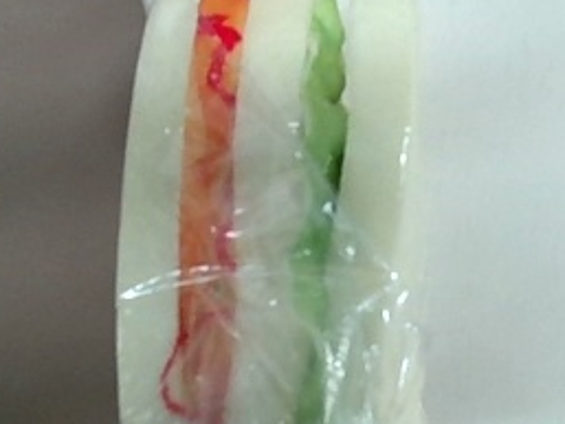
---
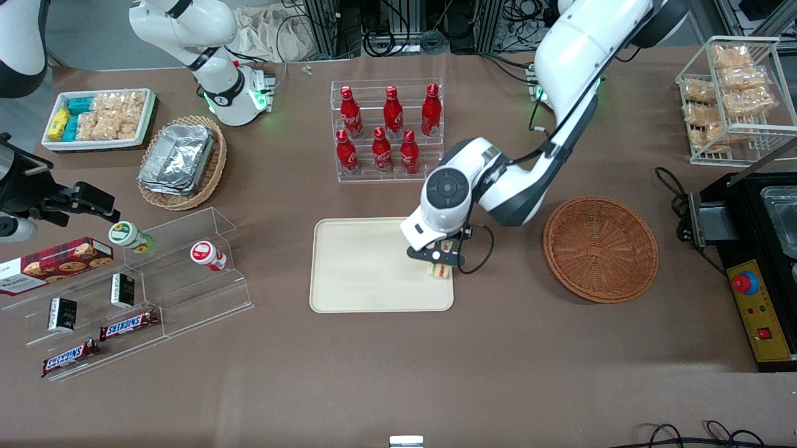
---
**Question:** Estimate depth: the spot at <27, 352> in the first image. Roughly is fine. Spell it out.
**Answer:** twenty-nine centimetres

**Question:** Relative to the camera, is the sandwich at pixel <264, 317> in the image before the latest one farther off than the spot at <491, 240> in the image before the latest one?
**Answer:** no

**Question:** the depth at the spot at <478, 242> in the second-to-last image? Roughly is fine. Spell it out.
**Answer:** twenty-six centimetres

